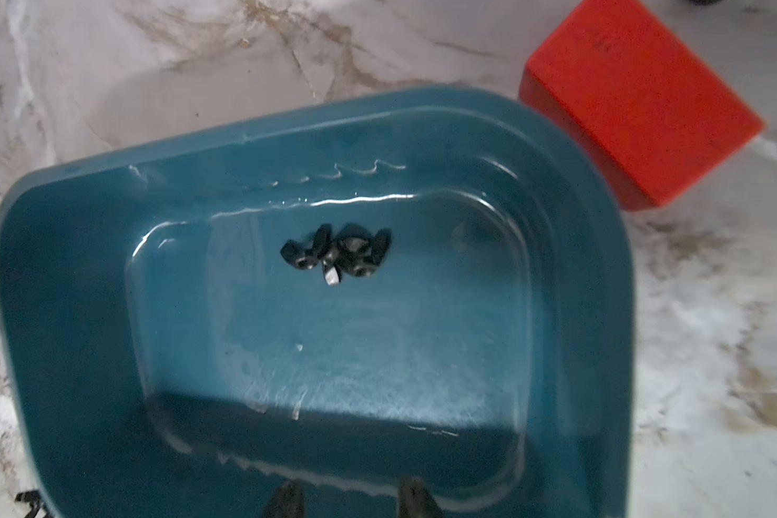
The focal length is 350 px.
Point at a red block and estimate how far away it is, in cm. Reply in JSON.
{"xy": [616, 80], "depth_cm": 10.1}
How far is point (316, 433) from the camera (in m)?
0.186
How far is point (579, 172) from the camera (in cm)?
7.7
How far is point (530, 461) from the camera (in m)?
0.147
